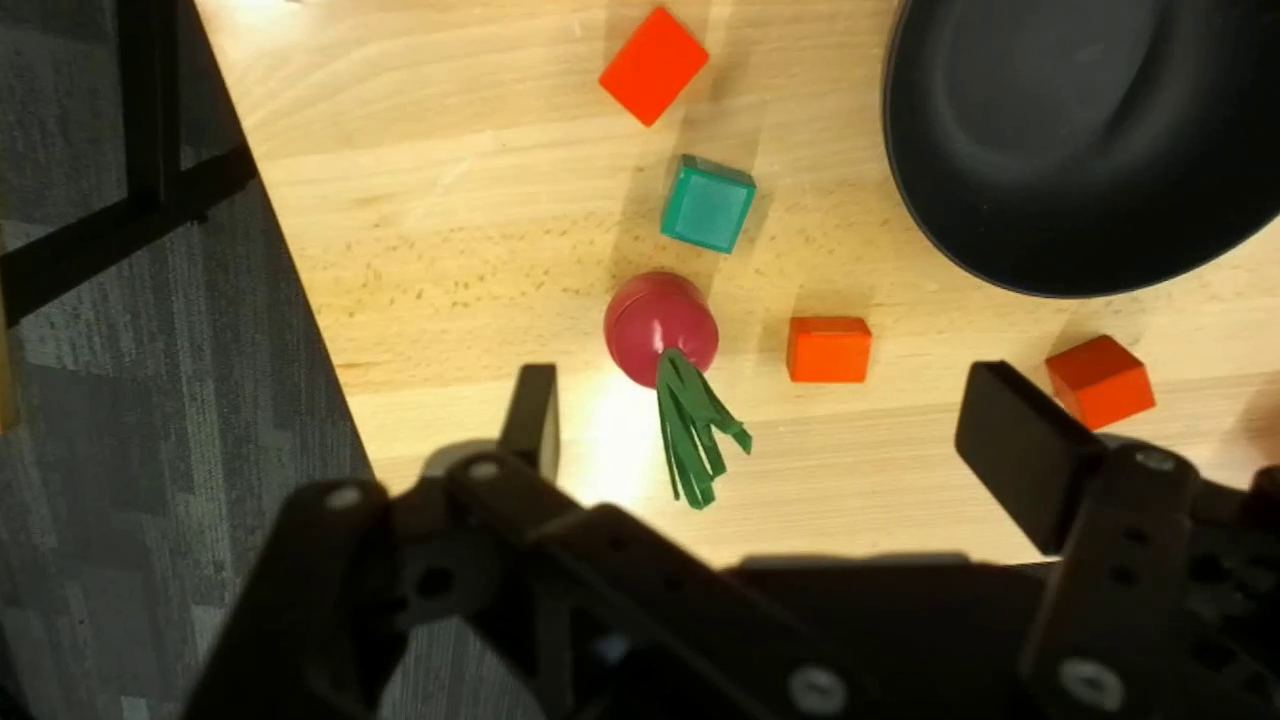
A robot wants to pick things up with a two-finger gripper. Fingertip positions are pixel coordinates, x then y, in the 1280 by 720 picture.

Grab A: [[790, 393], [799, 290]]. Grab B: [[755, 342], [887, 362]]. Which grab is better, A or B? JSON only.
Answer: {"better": "A", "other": "blocked"}

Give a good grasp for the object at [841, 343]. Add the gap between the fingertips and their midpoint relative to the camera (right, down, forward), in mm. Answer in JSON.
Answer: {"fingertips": [[811, 387], [838, 296]], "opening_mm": 52, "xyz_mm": [92, -10, 373]}

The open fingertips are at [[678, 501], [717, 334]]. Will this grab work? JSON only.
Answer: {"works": true}

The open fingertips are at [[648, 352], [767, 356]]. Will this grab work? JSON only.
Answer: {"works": false, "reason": "slips"}

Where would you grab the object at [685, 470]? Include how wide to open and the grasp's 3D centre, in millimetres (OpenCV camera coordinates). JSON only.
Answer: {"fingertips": [[635, 415], [763, 431]], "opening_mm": 52, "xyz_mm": [23, 24, 296]}

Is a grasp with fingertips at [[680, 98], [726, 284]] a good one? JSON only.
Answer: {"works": false, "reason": "blocked"}

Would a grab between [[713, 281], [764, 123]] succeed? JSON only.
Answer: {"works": false, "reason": "blocked"}

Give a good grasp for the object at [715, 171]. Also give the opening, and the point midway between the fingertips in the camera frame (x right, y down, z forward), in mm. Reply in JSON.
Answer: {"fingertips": [[647, 179], [761, 216]], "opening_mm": 56, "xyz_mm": [29, -76, 336]}

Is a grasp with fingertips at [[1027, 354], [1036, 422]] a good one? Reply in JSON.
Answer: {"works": false, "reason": "slips"}

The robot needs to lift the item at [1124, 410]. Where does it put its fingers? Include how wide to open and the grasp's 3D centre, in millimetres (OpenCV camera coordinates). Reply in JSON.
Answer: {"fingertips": [[1042, 400], [1138, 330]], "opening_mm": 55, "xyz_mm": [226, 2, 373]}

